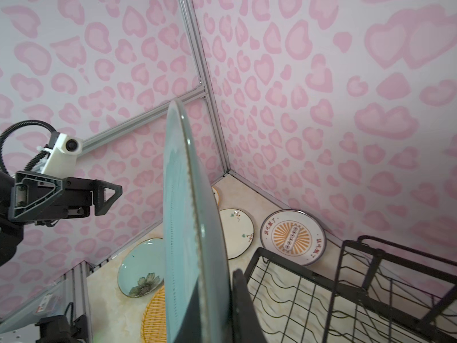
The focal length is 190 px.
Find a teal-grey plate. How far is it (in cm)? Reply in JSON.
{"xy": [140, 274], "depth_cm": 66.7}
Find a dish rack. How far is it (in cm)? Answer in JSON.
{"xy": [371, 306], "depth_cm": 42.5}
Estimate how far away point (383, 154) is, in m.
0.402
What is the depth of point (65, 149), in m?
0.332
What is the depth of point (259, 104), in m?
0.623
